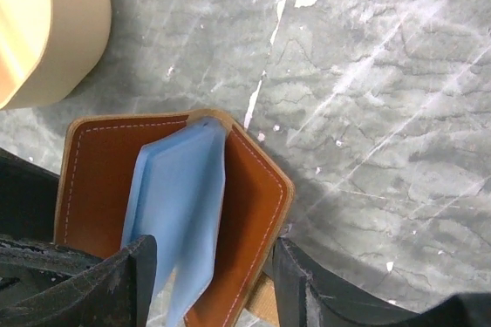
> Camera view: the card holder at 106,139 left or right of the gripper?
Left.
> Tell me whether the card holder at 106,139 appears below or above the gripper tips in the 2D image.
Above.
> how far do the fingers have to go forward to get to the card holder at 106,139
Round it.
About 0.03 m.
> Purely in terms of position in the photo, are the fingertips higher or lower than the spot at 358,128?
Lower.
